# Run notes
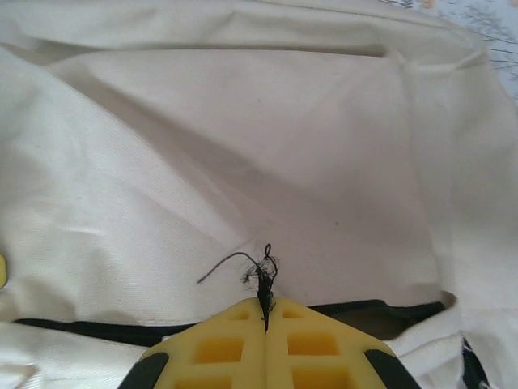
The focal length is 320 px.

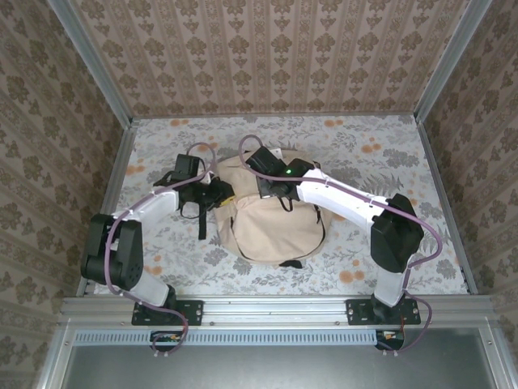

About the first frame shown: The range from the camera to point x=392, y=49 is 24.0 cm.
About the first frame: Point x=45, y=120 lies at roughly 16.7 cm from the camera.
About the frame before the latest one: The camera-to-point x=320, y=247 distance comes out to 19.6 cm.
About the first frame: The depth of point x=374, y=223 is 21.0 cm.
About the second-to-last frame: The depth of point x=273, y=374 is 5.6 cm.
